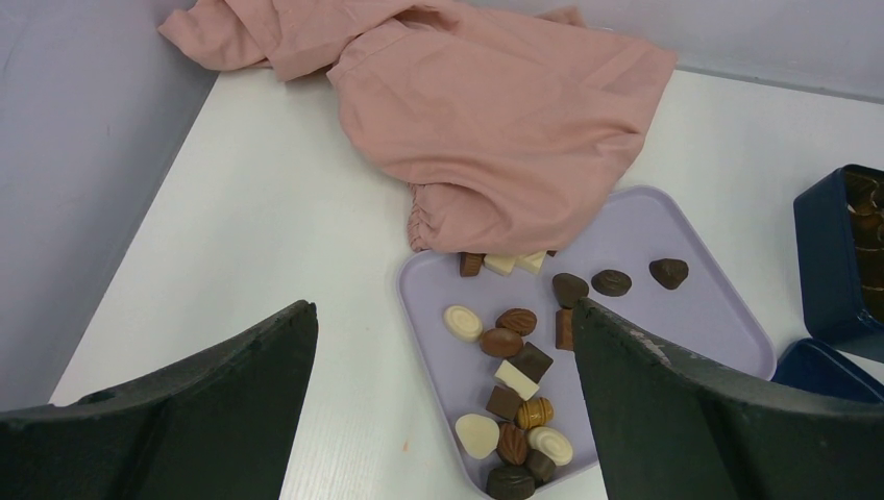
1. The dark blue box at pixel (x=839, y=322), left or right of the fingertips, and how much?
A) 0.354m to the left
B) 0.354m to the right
B) 0.354m to the right
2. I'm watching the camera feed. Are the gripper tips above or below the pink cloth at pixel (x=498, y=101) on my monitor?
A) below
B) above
A) below
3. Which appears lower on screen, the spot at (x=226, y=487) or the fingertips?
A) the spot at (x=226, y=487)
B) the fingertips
A) the spot at (x=226, y=487)
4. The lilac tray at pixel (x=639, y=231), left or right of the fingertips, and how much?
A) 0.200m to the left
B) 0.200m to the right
B) 0.200m to the right
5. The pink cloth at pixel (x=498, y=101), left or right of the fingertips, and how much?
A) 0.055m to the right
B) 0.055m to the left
A) 0.055m to the right
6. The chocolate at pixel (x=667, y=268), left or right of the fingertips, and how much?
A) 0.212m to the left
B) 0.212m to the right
B) 0.212m to the right
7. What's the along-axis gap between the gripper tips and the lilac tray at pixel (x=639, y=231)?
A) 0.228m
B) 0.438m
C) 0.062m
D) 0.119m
A) 0.228m
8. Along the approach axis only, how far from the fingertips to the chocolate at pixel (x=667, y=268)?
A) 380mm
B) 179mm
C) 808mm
B) 179mm
